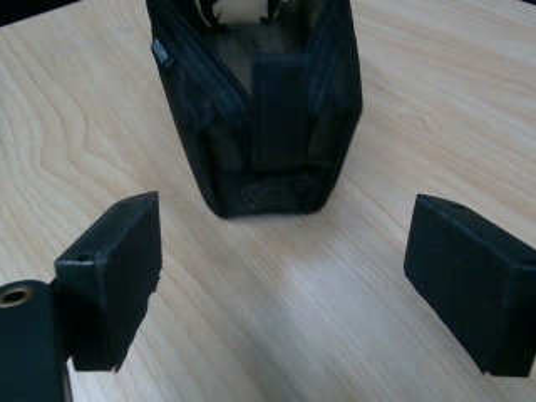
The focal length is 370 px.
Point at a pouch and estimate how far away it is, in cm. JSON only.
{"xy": [262, 79], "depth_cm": 12.2}
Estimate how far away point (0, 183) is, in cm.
20.0
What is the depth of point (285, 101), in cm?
12.6
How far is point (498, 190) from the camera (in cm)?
18.2
